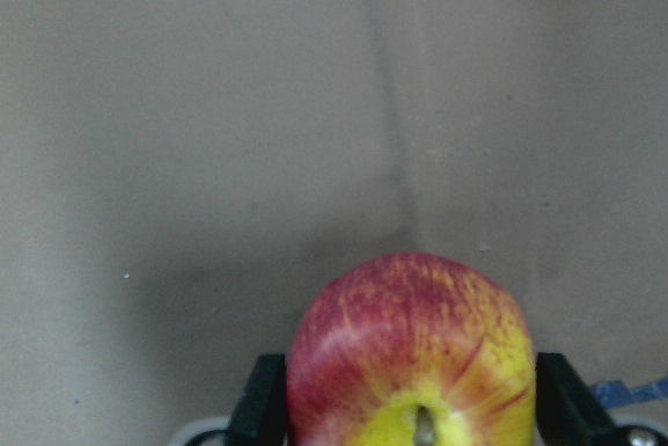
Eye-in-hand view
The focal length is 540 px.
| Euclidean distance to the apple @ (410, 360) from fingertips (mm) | 40 |
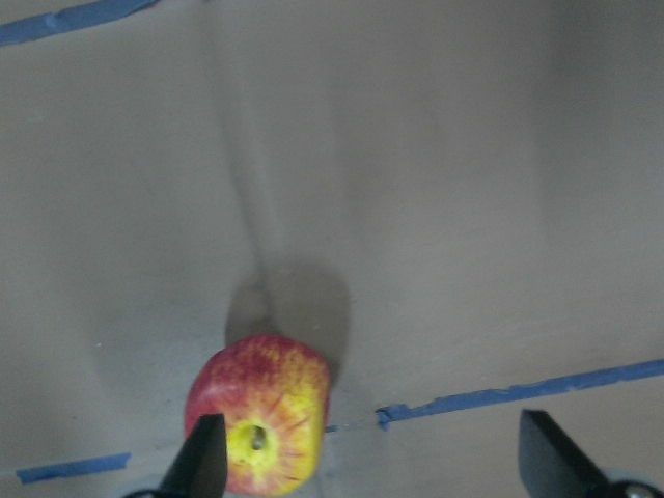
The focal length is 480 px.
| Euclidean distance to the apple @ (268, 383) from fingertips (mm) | 68 |
